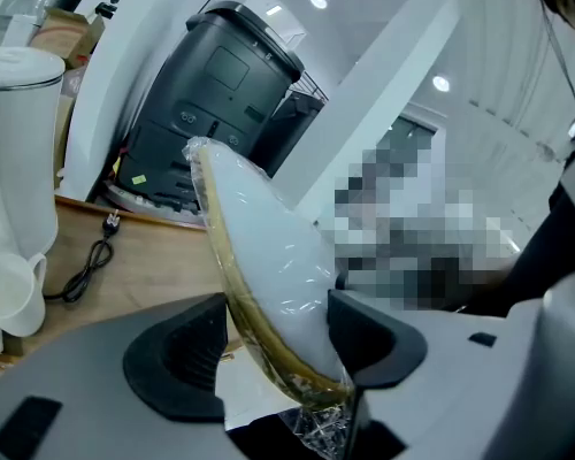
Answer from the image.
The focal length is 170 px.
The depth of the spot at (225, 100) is 56.7 cm.
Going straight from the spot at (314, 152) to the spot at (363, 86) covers 37.4 cm.
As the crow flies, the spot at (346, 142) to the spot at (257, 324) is 70.6 cm.
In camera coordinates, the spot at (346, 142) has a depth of 61.5 cm.
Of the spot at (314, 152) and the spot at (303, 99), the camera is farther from the spot at (303, 99).
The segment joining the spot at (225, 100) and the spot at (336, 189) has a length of 62.8 cm.
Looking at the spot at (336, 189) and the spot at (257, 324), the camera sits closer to the spot at (257, 324).
